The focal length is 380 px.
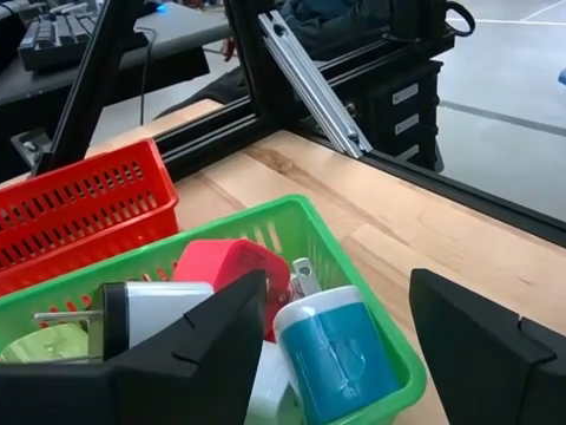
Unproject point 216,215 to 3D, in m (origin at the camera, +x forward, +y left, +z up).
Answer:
(0.288, 0.049, -0.002)

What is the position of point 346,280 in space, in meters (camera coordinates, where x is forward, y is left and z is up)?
(0.137, -0.023, -0.025)

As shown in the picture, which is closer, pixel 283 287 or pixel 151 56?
pixel 283 287

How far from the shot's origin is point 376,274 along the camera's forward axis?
8.10 inches

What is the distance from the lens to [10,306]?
6.57 inches

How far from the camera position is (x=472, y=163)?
1.38 m

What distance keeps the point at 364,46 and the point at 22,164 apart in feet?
1.59

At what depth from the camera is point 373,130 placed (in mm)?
441

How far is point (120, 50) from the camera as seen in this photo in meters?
0.28

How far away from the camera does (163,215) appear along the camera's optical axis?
210 millimetres

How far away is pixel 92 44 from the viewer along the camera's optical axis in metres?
0.28

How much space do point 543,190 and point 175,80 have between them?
1187 mm

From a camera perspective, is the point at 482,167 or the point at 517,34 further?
the point at 517,34

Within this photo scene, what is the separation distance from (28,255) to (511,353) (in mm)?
317

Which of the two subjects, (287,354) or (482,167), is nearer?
(287,354)

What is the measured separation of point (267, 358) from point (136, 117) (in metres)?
0.49

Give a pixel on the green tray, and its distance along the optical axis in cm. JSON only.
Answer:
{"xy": [387, 334], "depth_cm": 11.1}

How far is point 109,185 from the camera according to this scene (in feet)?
0.94
